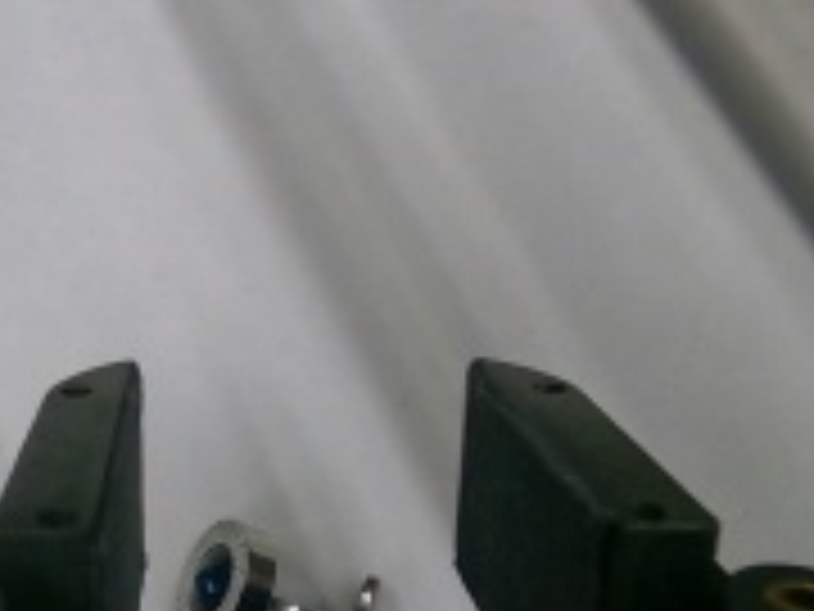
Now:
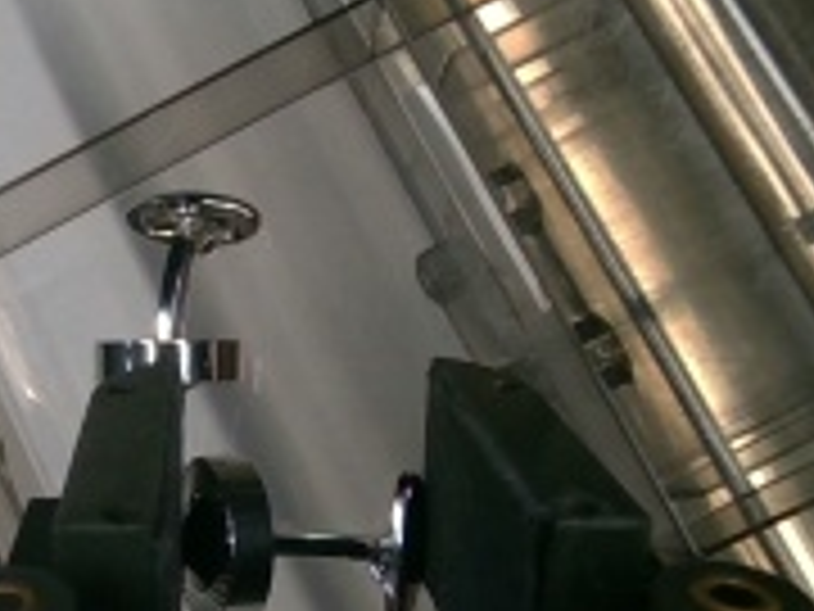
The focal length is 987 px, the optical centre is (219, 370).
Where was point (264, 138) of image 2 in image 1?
out of view
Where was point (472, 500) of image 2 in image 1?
on the gripper
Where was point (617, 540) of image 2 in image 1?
on the gripper
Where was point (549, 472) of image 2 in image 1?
on the gripper
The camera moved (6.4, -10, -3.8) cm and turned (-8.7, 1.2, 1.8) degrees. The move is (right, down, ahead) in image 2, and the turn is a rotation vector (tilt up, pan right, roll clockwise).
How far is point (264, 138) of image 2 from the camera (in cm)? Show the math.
In image 1: out of view, so can't triangulate
Depth ≈ 20.4 cm
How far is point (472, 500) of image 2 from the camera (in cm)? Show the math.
In image 1: it moves with the camera, so can't triangulate
Depth ≈ 8.7 cm
